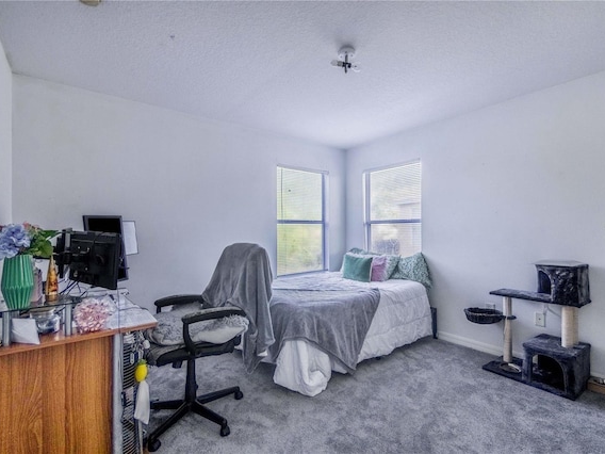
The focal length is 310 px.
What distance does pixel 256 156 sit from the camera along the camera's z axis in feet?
12.8

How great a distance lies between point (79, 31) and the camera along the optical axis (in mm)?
2004

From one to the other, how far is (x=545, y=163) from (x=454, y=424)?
7.71 feet

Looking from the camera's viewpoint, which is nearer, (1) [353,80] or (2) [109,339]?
(2) [109,339]

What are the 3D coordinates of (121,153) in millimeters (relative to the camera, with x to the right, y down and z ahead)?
(-1721, -697, 3004)

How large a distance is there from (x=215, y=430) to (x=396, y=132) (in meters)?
3.68

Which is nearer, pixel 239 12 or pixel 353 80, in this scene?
pixel 239 12

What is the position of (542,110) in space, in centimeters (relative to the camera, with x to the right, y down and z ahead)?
(217, -105, 284)

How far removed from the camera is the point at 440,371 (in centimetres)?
276

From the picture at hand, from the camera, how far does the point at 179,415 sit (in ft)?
6.55

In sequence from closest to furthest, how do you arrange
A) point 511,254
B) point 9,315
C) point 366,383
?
point 9,315 < point 366,383 < point 511,254

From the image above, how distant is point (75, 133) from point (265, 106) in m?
1.73

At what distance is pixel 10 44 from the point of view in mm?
2131

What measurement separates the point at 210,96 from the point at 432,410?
3.15 metres

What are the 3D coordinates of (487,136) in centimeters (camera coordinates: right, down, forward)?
(190, -92, 323)

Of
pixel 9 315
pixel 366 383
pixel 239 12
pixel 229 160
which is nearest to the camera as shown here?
pixel 9 315

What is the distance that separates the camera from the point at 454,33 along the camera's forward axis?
202 cm

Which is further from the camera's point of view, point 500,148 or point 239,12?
point 500,148

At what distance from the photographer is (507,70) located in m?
2.50

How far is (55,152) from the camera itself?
269 centimetres

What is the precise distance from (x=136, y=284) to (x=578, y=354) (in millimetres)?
3766

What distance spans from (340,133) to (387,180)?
2.97 feet

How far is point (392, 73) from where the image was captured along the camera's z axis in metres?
2.51
